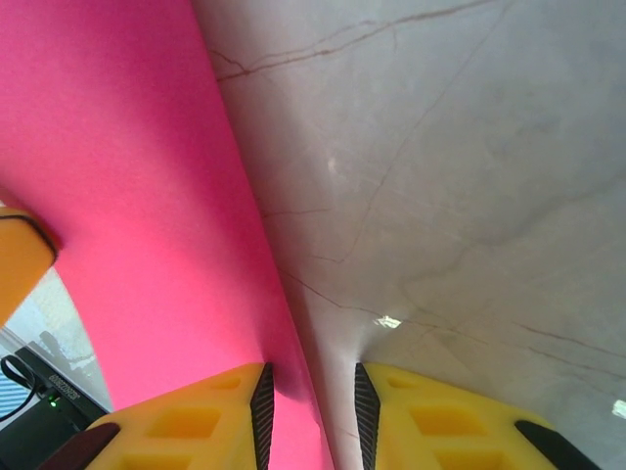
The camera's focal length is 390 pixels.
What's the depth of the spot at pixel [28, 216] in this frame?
about 103 millimeters

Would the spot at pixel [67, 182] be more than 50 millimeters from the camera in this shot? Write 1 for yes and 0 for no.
1

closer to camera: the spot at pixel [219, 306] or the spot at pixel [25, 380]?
the spot at pixel [219, 306]

